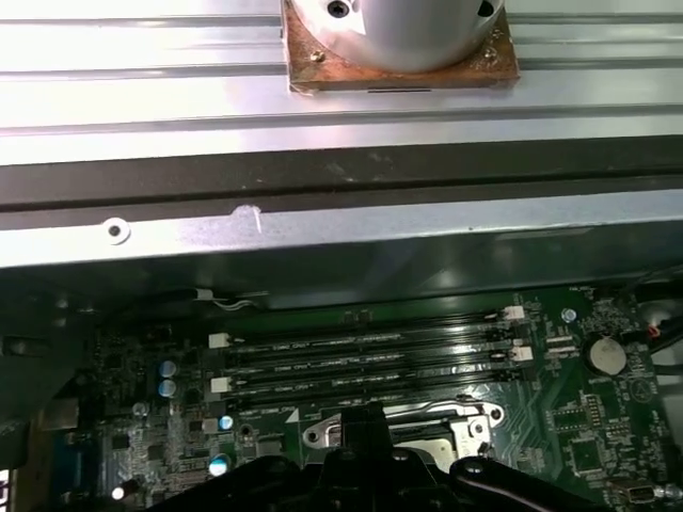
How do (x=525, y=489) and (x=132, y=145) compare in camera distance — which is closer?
(x=525, y=489)

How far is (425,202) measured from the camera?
3.16 inches

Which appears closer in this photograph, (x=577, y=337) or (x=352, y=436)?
(x=352, y=436)

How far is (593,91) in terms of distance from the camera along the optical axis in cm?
29.6

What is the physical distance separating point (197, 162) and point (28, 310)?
94 mm

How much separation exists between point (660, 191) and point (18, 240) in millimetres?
122

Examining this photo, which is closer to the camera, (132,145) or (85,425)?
(85,425)

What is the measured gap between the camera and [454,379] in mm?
218

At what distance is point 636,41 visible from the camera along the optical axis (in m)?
0.310

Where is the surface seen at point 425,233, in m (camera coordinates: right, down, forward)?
(0.016, -0.005, 0.079)

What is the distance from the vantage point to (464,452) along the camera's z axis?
0.672 ft

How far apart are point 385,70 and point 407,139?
0.047 meters

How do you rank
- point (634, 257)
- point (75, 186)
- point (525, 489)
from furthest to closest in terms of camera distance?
point (634, 257)
point (525, 489)
point (75, 186)

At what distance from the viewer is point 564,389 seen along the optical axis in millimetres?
224

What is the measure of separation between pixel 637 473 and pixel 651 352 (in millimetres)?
69

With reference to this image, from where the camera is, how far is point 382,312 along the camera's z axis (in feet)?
0.736

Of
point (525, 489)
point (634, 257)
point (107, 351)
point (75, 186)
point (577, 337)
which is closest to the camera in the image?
point (75, 186)

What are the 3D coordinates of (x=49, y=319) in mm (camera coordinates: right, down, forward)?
(-99, 20, 143)

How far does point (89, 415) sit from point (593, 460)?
0.253 meters

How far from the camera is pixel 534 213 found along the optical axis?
82 millimetres

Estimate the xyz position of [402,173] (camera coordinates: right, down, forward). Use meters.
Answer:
(0.012, -0.016, 0.080)

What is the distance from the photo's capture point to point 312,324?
22.0 centimetres

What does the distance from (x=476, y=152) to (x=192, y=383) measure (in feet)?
0.591
